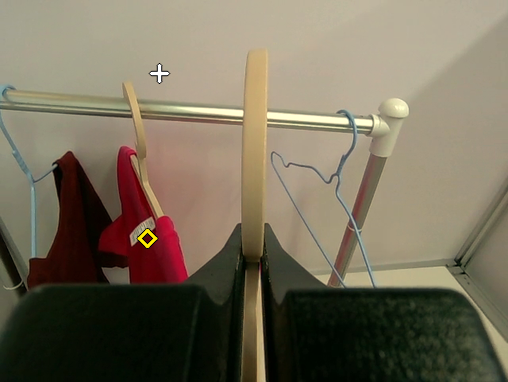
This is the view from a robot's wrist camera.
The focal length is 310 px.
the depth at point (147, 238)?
around 41.4 centimeters
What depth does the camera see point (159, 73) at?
around 50.0 centimeters
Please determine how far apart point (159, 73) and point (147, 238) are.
around 26.9 centimeters
